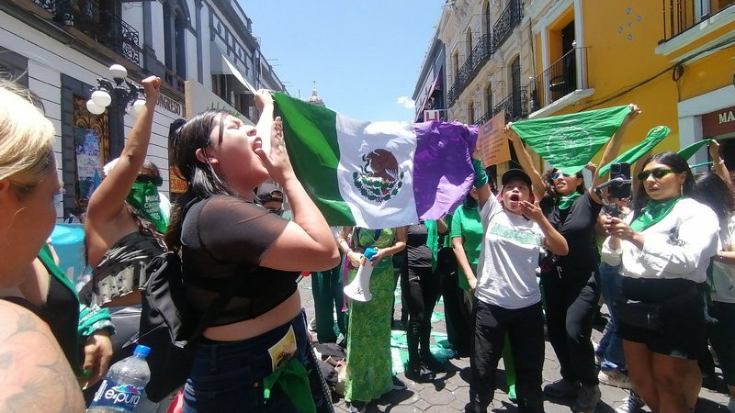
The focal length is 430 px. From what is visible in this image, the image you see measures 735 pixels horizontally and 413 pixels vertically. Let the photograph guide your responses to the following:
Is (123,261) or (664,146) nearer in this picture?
(123,261)

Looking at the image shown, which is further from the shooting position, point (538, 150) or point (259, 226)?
point (538, 150)

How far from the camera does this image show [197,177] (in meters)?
1.56

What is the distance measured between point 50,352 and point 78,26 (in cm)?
1225

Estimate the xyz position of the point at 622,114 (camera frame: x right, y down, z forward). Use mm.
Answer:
(2186, -792, 3697)

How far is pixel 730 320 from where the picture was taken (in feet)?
10.8

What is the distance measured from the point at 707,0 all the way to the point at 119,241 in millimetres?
9555

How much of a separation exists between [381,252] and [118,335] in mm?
2016

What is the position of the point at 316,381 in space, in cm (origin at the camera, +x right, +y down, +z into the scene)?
(-21, 71, 175)

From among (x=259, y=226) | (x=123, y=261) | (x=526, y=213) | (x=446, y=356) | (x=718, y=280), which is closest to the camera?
(x=259, y=226)

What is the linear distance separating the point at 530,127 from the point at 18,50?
9.90 m

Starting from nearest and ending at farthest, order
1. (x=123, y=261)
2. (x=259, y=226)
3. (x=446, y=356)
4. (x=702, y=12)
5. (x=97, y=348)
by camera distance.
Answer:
1. (x=259, y=226)
2. (x=97, y=348)
3. (x=123, y=261)
4. (x=446, y=356)
5. (x=702, y=12)

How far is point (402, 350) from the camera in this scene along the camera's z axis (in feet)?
16.4

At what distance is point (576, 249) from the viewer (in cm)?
338

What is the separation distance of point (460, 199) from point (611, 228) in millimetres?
1072

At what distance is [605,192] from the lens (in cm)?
313

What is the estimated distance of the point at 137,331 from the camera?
2.17 metres

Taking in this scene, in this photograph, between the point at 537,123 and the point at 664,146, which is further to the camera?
the point at 664,146

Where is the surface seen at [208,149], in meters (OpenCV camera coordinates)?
(-0.59, -0.21, 1.59)

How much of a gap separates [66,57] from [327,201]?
1038 centimetres

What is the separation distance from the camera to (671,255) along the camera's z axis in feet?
8.33

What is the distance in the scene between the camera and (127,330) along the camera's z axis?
2141mm

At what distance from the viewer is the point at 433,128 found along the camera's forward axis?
355 centimetres
